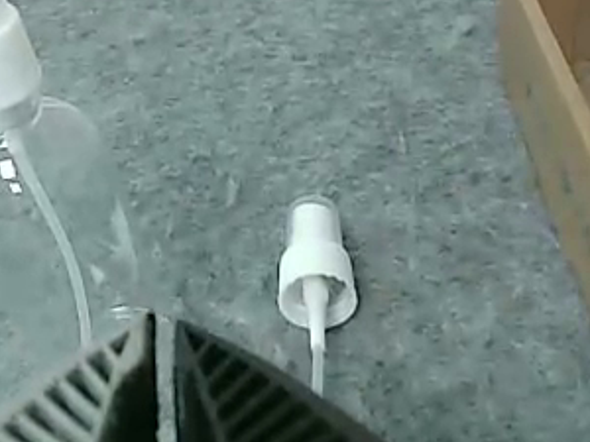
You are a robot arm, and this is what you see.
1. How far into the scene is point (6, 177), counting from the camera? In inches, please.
10.0 in
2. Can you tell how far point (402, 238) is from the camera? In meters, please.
0.379 m
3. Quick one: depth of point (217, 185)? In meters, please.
0.425 m
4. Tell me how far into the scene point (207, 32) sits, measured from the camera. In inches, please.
20.3 in
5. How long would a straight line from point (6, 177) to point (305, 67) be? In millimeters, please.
254 mm
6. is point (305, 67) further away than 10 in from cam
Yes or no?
yes
